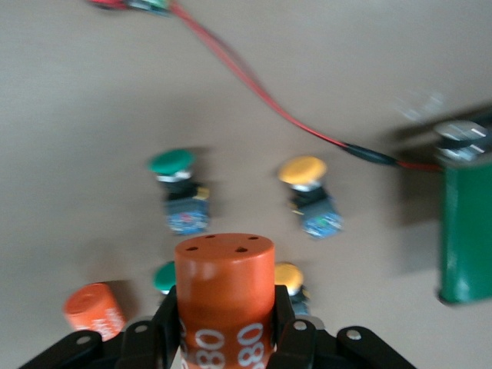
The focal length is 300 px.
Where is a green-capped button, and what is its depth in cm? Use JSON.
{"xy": [171, 161], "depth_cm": 26.1}
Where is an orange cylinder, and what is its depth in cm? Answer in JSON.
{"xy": [226, 269], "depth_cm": 11.6}
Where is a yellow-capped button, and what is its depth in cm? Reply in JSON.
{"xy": [303, 169], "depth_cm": 27.2}
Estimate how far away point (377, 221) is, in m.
0.325
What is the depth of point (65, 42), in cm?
23.9
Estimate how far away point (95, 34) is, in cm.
23.7
